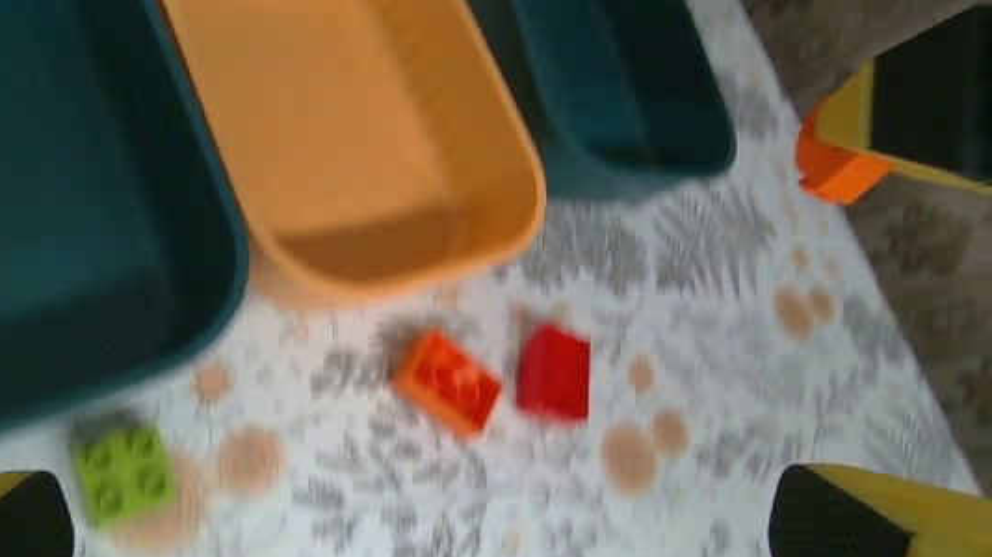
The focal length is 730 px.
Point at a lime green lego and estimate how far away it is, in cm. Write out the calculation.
Location: (123, 466)
Edge pixels: (111, 433), (136, 516)
Span in the image = √((136 − 111)² + (516 − 433)²) = 87 px
Physical span ≈ 3.3 cm
Depth = focal length × physical span ÷ span in the image = 730 × 3.3 ÷ 87 = 27.7 cm
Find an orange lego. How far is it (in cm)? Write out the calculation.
Location: (441, 379)
Edge pixels: (409, 354), (490, 413)
Span in the image = √((490 − 409)² + (413 − 354)²) = 100 px
Physical span ≈ 5.1 cm
Depth = focal length × physical span ÷ span in the image = 730 × 5.1 ÷ 100 = 37.2 cm
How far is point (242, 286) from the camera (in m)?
0.27
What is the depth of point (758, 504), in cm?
44.8
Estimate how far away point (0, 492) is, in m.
0.08
